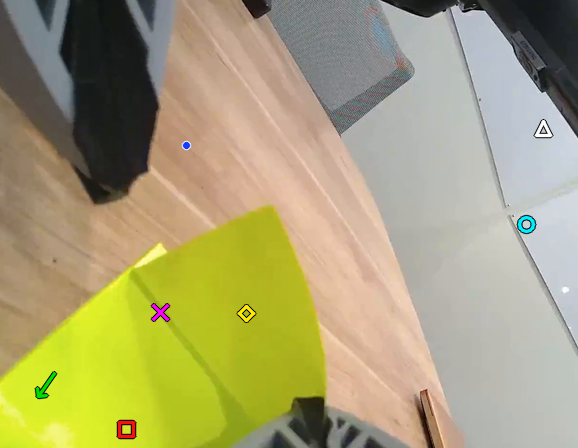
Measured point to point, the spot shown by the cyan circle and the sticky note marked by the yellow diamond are 3.105 metres apart.
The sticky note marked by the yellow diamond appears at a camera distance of 0.126 metres.
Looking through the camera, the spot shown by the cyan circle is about 2.843 metres away.
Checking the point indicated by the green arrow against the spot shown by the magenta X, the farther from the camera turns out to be the spot shown by the magenta X.
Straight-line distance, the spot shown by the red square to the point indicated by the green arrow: 0.022 metres.
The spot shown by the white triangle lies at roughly 2.596 metres from the camera.
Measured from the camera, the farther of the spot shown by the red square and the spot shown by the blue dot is the spot shown by the blue dot.
